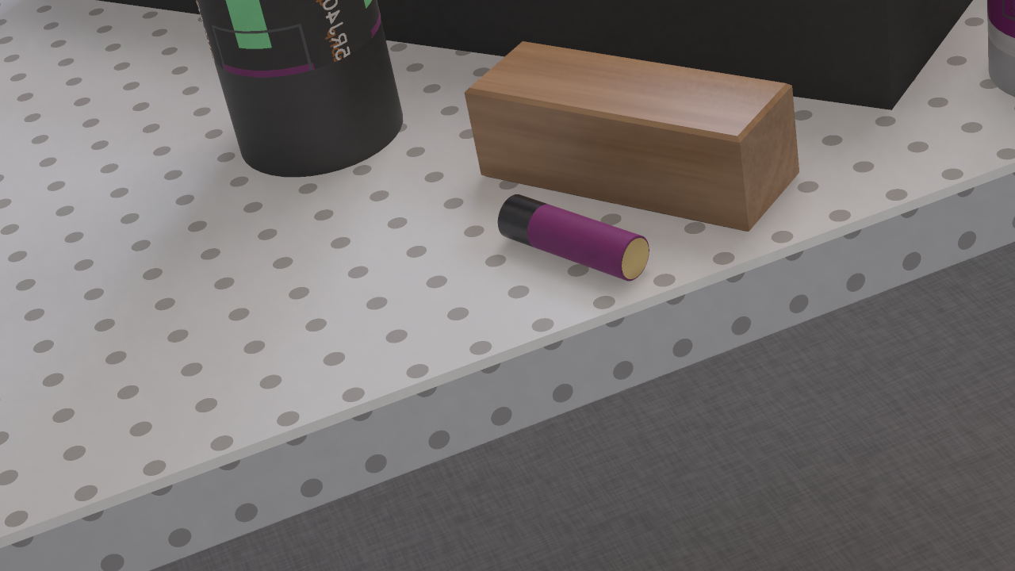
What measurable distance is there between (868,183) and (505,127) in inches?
4.62

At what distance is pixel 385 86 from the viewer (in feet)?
2.048

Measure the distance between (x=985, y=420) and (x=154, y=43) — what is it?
1091 millimetres

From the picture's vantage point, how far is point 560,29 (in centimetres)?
64.9

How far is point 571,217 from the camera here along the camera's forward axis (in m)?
0.546

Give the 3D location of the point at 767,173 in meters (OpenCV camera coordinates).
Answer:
(0.080, -0.035, 0.550)

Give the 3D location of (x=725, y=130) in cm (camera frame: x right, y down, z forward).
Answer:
(6.5, -4.6, 53.4)

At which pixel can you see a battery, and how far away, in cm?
[574, 237], 54.1 cm

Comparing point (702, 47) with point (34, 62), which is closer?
point (702, 47)

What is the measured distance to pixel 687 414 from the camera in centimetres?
170.5

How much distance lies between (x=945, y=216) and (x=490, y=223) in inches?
5.65

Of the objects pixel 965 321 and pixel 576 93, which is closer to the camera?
pixel 576 93

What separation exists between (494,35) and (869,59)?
14.9 cm

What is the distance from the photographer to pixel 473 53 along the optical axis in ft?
2.220

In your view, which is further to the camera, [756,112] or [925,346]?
[925,346]

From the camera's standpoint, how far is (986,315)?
5.749ft

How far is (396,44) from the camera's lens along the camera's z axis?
0.693 m

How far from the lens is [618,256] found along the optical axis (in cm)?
53.1
